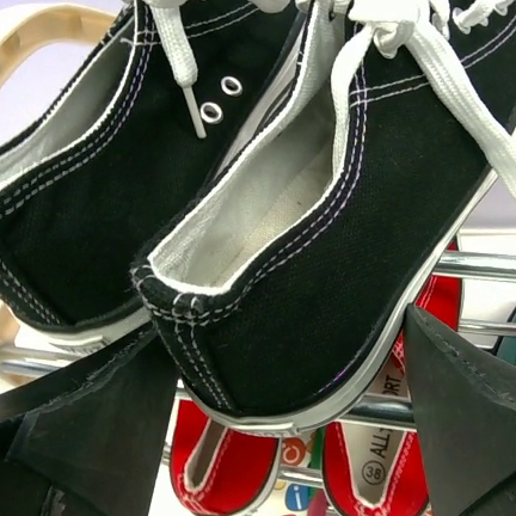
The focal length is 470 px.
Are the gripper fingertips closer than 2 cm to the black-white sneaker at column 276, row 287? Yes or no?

no

